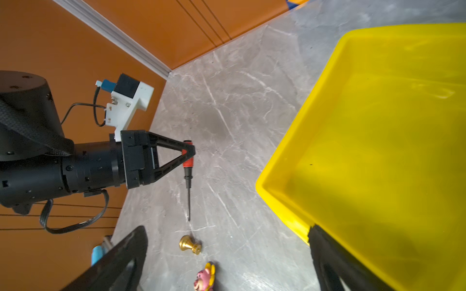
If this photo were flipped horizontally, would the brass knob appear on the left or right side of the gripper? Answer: right
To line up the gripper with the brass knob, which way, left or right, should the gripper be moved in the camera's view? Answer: left
